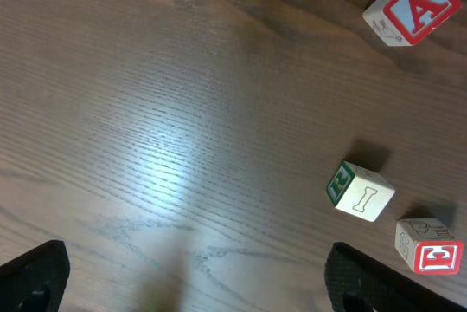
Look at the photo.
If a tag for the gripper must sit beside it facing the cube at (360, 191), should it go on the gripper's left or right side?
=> right
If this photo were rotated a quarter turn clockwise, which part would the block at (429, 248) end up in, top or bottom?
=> bottom
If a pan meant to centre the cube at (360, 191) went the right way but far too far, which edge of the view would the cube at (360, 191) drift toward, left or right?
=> left
